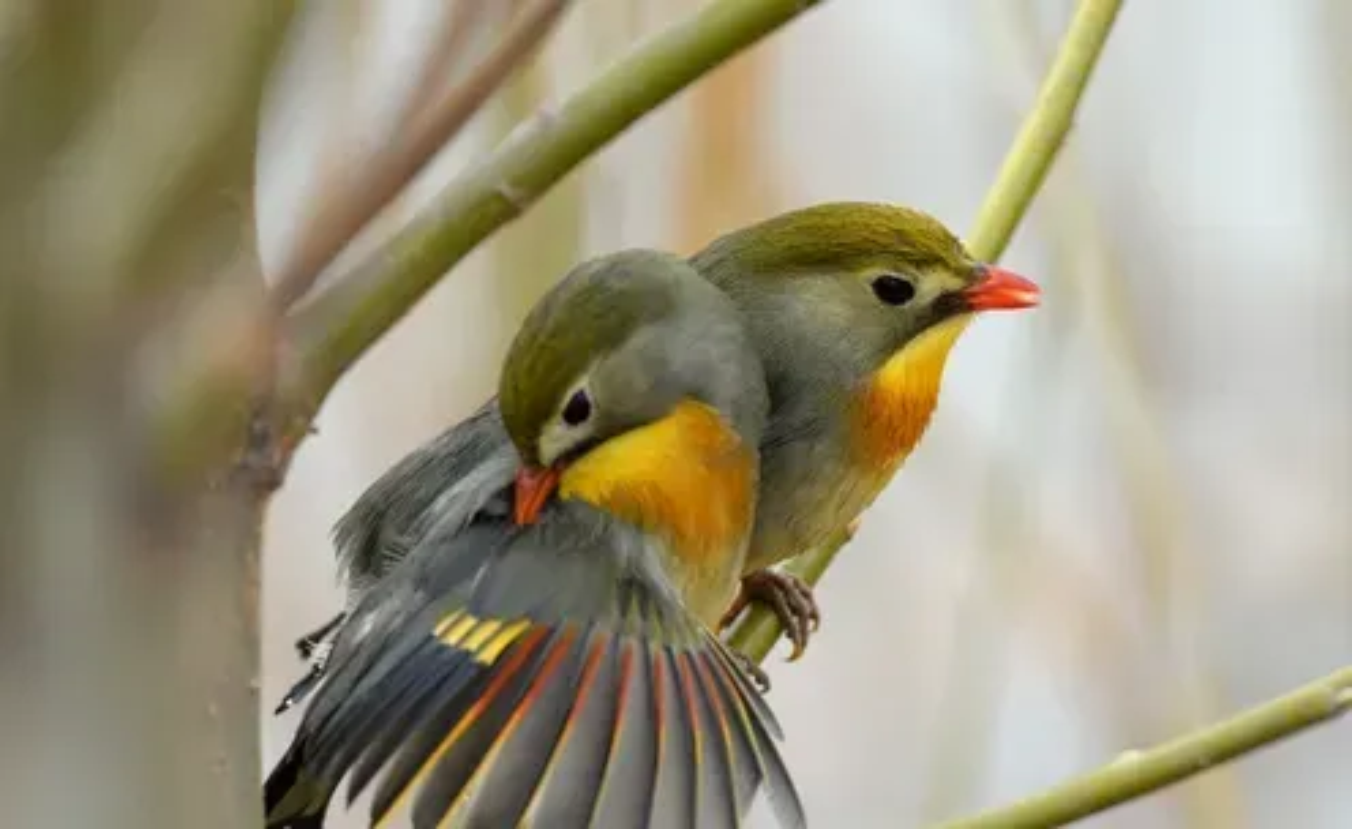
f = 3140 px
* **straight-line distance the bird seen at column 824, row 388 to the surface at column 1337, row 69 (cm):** 9.1
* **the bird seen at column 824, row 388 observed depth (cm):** 33.1
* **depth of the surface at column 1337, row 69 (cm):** 38.2
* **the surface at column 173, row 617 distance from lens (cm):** 18.7
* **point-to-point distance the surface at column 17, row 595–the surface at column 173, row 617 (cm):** 1.0
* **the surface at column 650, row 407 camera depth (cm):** 30.6
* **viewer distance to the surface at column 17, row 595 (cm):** 18.2
